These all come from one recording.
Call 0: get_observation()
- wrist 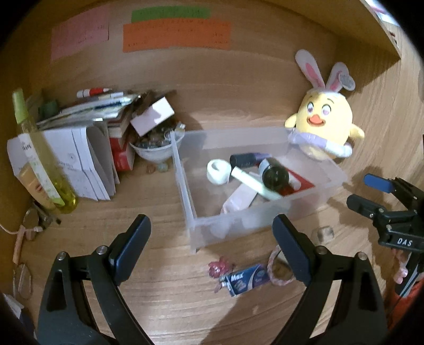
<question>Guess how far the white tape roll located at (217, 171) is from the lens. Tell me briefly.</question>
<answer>About 0.255 meters from the camera.</answer>
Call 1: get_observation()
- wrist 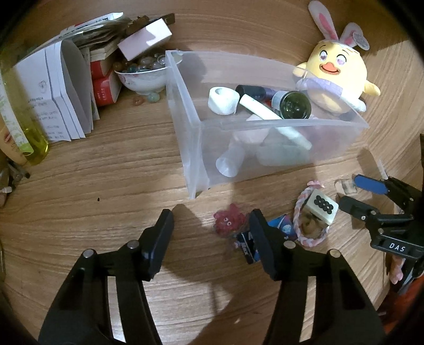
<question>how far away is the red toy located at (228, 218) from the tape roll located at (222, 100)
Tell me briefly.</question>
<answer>Roughly 0.138 meters in a straight line.</answer>
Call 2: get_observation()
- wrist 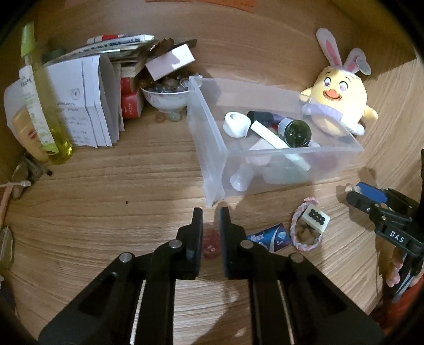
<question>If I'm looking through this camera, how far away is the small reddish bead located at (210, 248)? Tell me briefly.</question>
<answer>The depth is 0.140 meters.</answer>
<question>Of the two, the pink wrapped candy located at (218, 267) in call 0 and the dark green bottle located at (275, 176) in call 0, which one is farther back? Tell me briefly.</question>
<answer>The dark green bottle is further away.</answer>
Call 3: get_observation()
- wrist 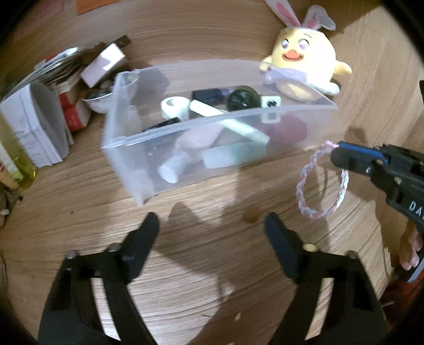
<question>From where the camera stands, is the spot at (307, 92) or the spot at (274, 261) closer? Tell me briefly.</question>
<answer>The spot at (274, 261) is closest.</answer>
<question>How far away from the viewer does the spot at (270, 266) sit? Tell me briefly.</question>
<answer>0.112 meters, roughly.</answer>
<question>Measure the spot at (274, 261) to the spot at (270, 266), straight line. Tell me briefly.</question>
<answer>They're about 0.006 meters apart.</answer>
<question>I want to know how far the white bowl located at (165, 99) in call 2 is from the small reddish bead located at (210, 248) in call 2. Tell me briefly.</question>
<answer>About 0.211 meters apart.</answer>
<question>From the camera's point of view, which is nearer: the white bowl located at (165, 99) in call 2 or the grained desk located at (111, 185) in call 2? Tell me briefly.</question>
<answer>The grained desk.</answer>
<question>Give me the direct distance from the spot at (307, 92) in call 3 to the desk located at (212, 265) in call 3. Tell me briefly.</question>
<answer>The distance is about 0.254 meters.</answer>
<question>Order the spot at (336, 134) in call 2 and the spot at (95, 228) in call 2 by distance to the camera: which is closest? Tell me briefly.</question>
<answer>The spot at (95, 228) in call 2 is the nearer one.</answer>
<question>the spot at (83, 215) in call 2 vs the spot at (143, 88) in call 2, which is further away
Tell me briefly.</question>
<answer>Looks like the spot at (143, 88) in call 2.</answer>
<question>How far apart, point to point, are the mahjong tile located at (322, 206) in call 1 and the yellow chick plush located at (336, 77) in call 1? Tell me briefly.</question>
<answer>Roughly 0.272 meters in a straight line.</answer>
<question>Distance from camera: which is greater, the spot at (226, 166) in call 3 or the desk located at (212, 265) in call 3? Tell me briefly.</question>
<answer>Looks like the spot at (226, 166) in call 3.</answer>
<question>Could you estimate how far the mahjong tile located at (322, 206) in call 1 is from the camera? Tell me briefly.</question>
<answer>0.126 meters from the camera.</answer>
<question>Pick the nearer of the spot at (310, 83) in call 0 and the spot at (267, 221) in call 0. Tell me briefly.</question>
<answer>The spot at (267, 221) in call 0 sits closer.</answer>
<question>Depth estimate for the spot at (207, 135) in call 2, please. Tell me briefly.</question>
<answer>Looks like 0.144 meters.</answer>
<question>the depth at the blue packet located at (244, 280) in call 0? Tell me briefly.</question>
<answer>The camera is 0.154 meters from the blue packet located at (244, 280) in call 0.</answer>
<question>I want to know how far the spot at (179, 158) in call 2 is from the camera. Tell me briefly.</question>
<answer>It's roughly 0.207 meters from the lens.</answer>
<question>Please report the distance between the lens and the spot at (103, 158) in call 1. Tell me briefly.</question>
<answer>It's roughly 0.149 meters from the lens.</answer>
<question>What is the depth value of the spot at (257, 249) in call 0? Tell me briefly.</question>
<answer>That's 0.191 meters.</answer>
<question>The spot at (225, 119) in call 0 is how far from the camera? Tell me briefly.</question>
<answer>Estimated at 0.368 meters.</answer>
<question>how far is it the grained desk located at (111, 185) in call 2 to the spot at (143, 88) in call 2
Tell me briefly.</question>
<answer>Straight line: 0.158 meters.</answer>
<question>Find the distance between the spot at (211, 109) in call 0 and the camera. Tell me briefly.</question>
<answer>The spot at (211, 109) in call 0 sits about 0.344 meters away.</answer>
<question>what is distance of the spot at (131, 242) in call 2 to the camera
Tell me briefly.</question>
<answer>0.130 meters, roughly.</answer>
